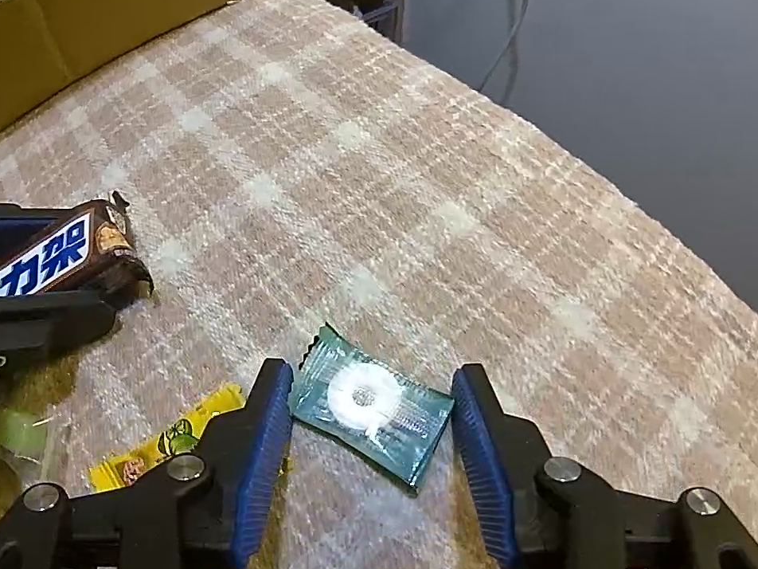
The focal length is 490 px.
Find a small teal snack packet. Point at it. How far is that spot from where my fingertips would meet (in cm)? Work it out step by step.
Where the fingertips would meet: at (370, 384), depth ≈ 12.9 cm
Small teal snack packet: at (353, 397), depth ≈ 11.9 cm
Forward = object depth − fingertip depth = 11.9 − 12.9 = -1.0 cm
Right of the fingertips ≈ -0.4 cm
Down from the fingertips ≈ 0.0 cm
Total distance = √(forward² + right² + down²) = √((-1.0)² + (-0.4)² + 0.0²) = 1.1 cm
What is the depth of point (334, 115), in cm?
17.9
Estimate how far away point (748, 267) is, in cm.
48.8
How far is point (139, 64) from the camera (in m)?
0.200
